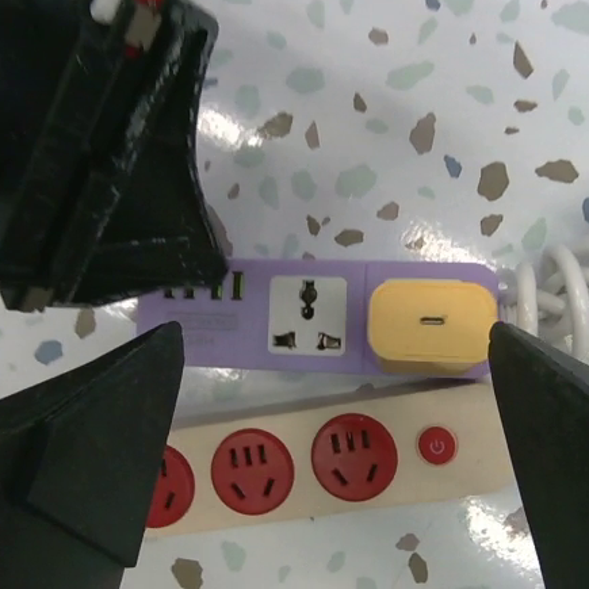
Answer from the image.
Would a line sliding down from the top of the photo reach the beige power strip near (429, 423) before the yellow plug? No.
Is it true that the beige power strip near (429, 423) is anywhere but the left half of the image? Yes.
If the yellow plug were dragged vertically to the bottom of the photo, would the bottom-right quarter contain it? Yes.
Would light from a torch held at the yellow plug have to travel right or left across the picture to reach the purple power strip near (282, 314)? Left.
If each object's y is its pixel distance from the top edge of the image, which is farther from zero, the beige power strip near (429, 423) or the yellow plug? The beige power strip.
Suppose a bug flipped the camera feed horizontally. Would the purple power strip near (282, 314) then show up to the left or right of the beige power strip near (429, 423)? Right.
